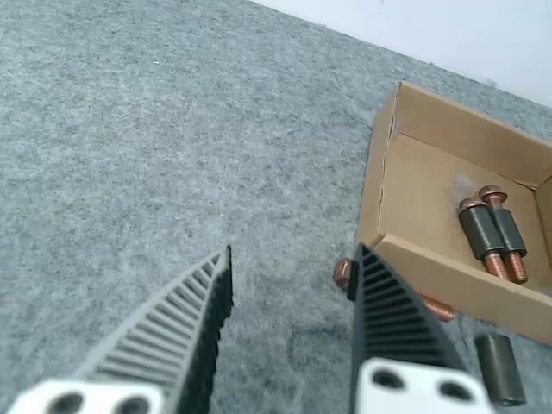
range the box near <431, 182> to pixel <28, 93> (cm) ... 29.0
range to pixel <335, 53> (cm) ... 39.2
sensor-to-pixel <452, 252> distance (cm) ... 26.1
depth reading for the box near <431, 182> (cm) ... 29.9
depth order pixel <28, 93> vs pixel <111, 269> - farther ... pixel <28, 93>
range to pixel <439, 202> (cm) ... 28.8
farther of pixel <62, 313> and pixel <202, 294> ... pixel <62, 313>
